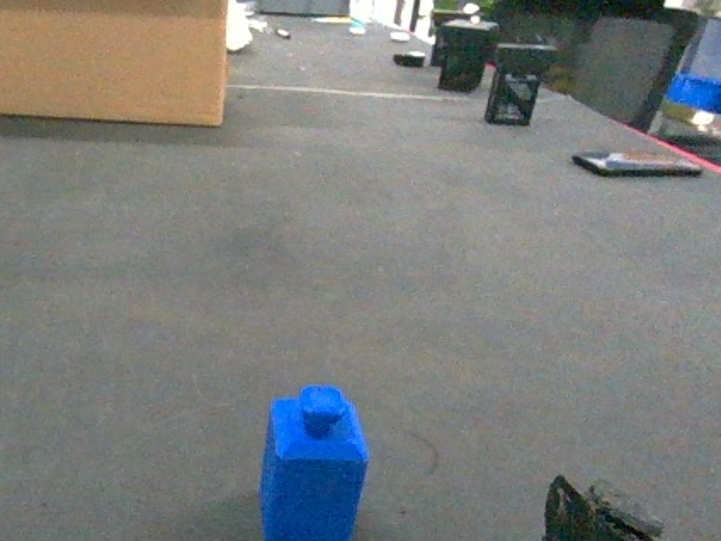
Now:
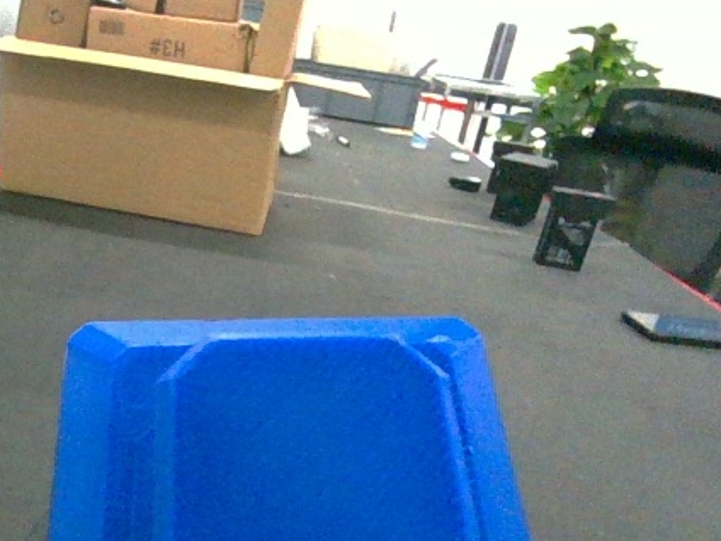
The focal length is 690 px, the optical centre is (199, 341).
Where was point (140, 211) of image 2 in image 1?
[98, 116]
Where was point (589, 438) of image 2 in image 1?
[557, 260]
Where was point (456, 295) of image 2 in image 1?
[417, 158]
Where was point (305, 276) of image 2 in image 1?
[271, 156]
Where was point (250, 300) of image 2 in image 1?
[224, 182]
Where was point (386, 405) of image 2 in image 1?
moved
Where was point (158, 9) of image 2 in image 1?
out of view
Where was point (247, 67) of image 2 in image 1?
out of view
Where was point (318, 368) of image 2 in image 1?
moved
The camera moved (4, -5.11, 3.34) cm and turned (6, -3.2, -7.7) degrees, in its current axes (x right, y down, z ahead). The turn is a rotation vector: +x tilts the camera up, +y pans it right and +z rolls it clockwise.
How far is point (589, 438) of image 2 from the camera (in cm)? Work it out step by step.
Same point in image 1: (557, 260)
Lens distortion: small
Corrected for the turn = (557, 260) rotated by (-6, 3.2, 7.7) degrees = (609, 384)
Parallax in y = 384 - 438 = -54 px
Pixels from centre = 384 - 341 = 43 px
Depth = (focal length * move down - pixels from centre * move ahead) / parallax = (690 * (-5.11) - 43 * 3.34) / (-54) = (-3525.9 - 143.62) / (-54) = -3669.52 / (-54) = 68.0 cm
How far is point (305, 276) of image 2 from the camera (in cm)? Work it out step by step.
Same point in image 1: (271, 156)
Lens distortion: small
Corrected for the turn = (271, 156) rotated by (-6, 3.2, 7.7) degrees = (327, 244)
Parallax in y = 244 - 276 = -32 px
Pixels from centre = 244 - 341 = -97 px
Depth = (focal length * move down - pixels from centre * move ahead) / parallax = (690 * (-5.11) - (-97) * 3.34) / (-32) = (-3525.9 - (-323.98)) / (-32) = -3201.92 / (-32) = 100.1 cm
